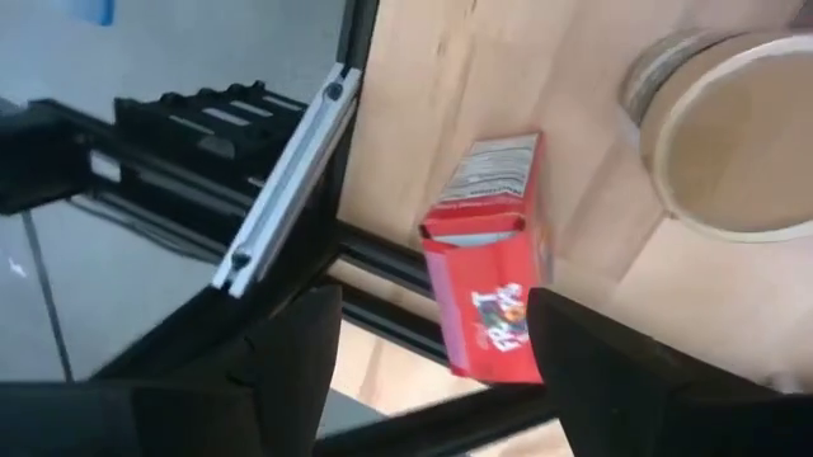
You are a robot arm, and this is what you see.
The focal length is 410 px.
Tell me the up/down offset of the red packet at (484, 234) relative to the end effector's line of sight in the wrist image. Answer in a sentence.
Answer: To bring the jaws onto the red packet at (484, 234) vertically in the wrist view, the gripper should travel 0.8 centimeters up.
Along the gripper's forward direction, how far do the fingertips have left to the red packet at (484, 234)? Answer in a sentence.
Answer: Along where the gripper points, the separation between its tips and the red packet at (484, 234) is 3.0 centimeters.
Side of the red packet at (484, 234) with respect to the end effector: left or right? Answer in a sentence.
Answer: Aligning the TCP with the red packet at (484, 234) requires a shift to the right.
